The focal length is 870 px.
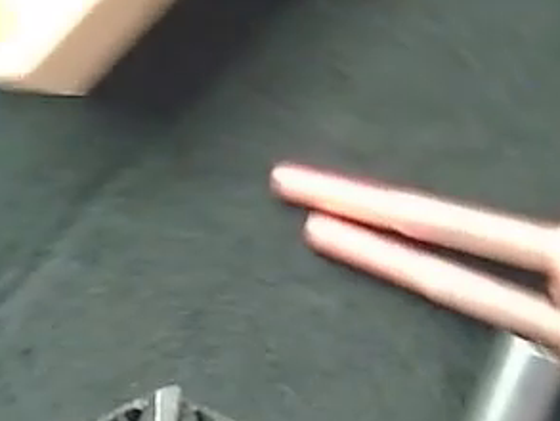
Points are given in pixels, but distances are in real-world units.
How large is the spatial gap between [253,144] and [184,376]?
0.05 meters

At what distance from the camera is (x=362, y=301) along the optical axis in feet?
0.62

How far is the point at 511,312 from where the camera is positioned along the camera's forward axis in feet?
0.59

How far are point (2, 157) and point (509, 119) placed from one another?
0.11 m

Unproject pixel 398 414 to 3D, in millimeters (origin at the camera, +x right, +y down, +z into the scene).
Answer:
(26, 45, 191)

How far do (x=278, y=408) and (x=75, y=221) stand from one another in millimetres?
62

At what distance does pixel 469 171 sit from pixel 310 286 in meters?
0.04

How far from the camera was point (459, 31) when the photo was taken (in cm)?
18.4

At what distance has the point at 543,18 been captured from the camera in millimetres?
183

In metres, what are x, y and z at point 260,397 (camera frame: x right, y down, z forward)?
(-0.004, 0.042, 0.191)

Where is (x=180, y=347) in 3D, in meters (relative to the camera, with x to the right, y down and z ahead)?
(-0.022, 0.030, 0.192)

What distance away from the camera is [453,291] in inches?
7.19

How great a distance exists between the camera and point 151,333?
19.2 centimetres

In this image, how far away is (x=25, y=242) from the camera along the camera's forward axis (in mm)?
193

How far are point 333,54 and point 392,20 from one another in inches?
0.55

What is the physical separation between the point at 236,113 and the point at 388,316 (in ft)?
0.18

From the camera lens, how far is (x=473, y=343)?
0.19 metres

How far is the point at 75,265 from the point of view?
0.19 m
